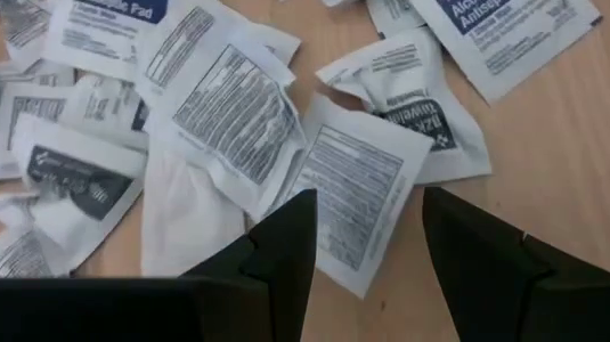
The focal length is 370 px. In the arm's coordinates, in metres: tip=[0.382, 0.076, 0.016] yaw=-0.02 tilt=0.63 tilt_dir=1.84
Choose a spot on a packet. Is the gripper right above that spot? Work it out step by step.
Packet: at (503, 5)
Where the gripper would land: (372, 201)
Error right in the image: about 0.048 m
Error up in the image: about 0.070 m
Image right, in the arm's axes = (cos(yaw), sin(yaw)) = (cos(-0.02), sin(-0.02)) = (1.000, -0.020)
Image up, in the arm's axes = (-sin(yaw), cos(yaw)) = (0.020, 1.000)
Move = error right * image right + error up * image up = 0.048 * (1.000, -0.020) + 0.070 * (0.020, 1.000) = (0.049, 0.069) m
Goal = tip + move = (0.382, 0.076) + (0.049, 0.069) = (0.431, 0.145) m
Distance to move = sqrt(0.049^2 + 0.069^2) = 0.085 m
Lined up (within 0.02 m)? 0.085 >= 0.02, so no
